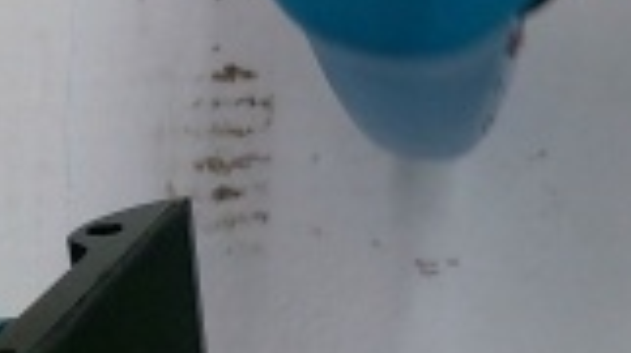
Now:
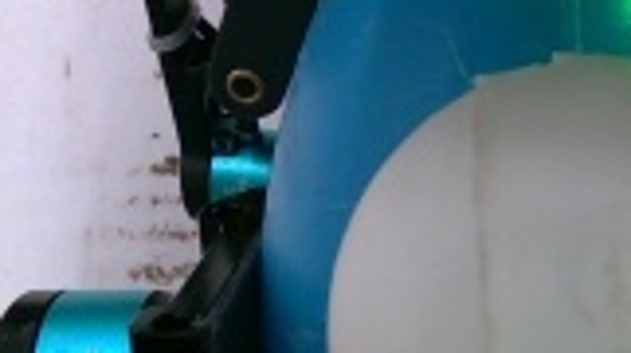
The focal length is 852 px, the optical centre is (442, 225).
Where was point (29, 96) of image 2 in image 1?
[109, 16]
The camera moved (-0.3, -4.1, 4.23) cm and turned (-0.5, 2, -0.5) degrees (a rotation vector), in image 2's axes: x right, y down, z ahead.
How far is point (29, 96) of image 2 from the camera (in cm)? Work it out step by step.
In image 1: (109, 16)
Lens distortion: small
With the camera's turn undone = (109, 16) rotated by (0.5, -2, 0.5) degrees = (75, 2)
Shift in y = 2 - 96 = -94 px
Pixels from centre = 2 - 225 = -223 px
Depth = (focal length × move down - pixels from centre × move ahead) / shift = (852 × (-4.1) - (-223) × 4.23) / (-94) = (-3493.2 - (-943.29)) / (-94) = -2549.91 / (-94) = 27.1 cm
